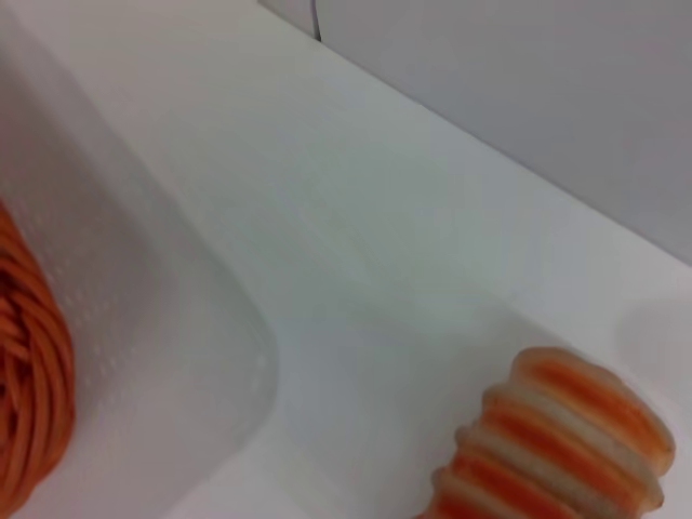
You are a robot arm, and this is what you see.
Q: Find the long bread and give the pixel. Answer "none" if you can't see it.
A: (562, 443)
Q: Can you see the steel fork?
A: no
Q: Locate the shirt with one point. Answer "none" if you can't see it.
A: none
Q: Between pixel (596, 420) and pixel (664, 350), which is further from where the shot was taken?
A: pixel (664, 350)
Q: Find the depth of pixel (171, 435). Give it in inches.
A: 9 in
